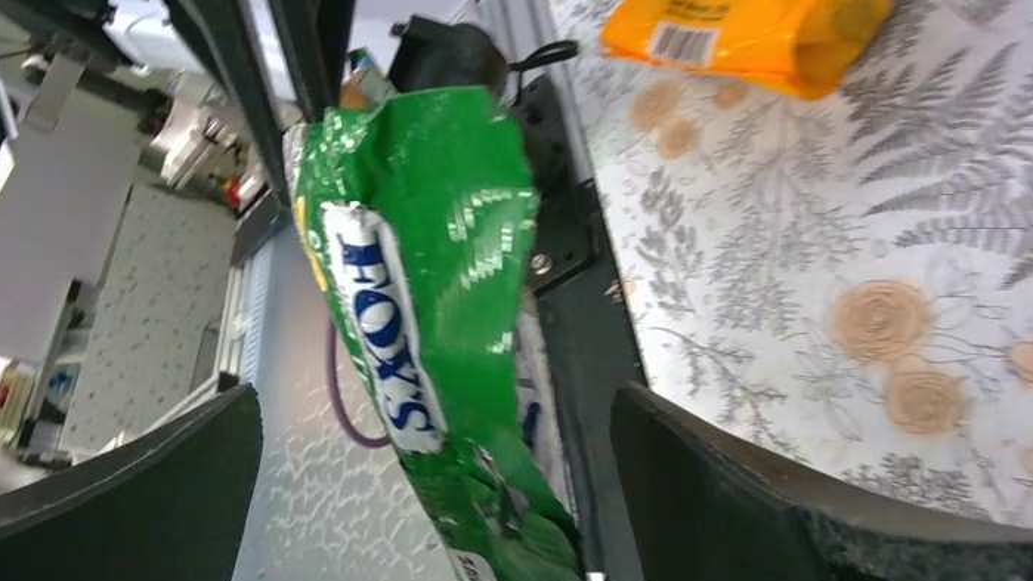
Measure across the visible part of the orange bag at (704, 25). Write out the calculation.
Physical span: about 14.4 cm
Edges: (606, 25), (880, 25)
Span in pixels = 880 - 606 = 274 px
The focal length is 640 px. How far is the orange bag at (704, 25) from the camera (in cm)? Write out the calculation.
Distance from the camera = focal length * physical span / span in pixels = 640 * 14.4 / 274 = 33.6 cm
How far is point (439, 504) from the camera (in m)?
0.110
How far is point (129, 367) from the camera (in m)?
2.104
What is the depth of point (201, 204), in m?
2.605
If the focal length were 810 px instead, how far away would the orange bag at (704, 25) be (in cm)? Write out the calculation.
Distance from the camera = focal length * physical span / span in pixels = 810 * 14.4 / 274 = 42.6 cm
